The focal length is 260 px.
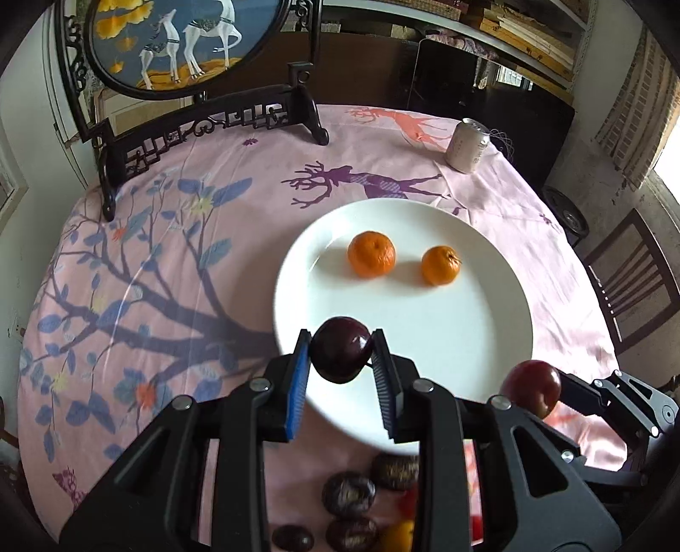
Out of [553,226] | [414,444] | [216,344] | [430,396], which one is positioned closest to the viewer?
[430,396]

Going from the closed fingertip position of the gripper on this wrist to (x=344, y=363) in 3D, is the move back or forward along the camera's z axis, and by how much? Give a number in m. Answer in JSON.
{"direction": "back", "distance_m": 0.023}

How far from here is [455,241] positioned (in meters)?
0.285

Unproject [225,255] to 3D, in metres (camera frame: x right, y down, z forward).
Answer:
(-0.122, -0.014, 0.259)

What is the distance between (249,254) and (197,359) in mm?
120

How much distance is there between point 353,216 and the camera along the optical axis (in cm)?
27.1

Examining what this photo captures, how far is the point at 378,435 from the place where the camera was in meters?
0.159

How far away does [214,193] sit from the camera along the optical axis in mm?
307

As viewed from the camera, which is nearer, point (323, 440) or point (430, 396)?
point (430, 396)

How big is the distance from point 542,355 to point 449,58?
275.6 centimetres

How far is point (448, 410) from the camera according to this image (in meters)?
0.064

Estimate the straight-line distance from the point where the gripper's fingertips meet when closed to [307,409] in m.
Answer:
0.101

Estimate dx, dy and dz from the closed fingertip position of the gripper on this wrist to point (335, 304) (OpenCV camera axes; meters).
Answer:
(-0.004, -0.003, 0.106)

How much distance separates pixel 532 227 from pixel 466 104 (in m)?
2.376

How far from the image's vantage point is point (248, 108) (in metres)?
0.357

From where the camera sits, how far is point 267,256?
0.261 m

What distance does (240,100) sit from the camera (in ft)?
1.097

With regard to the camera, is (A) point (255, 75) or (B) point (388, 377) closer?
(B) point (388, 377)

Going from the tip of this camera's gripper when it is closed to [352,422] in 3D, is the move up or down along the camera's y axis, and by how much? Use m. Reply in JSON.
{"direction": "down", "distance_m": 0.073}

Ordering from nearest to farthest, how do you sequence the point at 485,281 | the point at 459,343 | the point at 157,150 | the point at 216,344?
the point at 216,344, the point at 459,343, the point at 485,281, the point at 157,150

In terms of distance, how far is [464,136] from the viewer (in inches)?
14.29

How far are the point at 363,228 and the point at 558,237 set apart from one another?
36.2 centimetres

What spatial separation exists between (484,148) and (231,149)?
0.428m

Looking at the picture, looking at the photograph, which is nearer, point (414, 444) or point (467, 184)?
point (414, 444)

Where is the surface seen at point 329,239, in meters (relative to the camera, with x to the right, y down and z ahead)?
(-0.011, -0.030, 0.259)

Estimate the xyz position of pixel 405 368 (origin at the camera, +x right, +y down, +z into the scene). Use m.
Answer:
(0.024, 0.037, 0.091)

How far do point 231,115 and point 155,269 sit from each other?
0.927 ft
